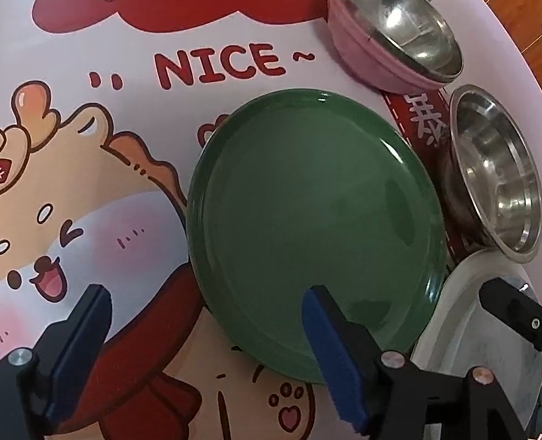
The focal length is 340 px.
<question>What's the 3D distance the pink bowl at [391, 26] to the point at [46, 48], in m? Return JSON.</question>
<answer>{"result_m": 0.270}</answer>
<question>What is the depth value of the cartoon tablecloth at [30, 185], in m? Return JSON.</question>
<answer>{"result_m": 0.151}</answer>
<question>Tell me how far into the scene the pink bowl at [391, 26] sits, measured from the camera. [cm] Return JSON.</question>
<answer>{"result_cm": 23.6}</answer>
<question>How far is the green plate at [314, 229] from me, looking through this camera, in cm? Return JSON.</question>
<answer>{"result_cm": 19.8}</answer>
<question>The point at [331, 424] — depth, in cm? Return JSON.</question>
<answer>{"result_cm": 17.9}</answer>
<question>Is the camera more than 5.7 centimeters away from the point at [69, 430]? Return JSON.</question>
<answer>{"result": true}</answer>
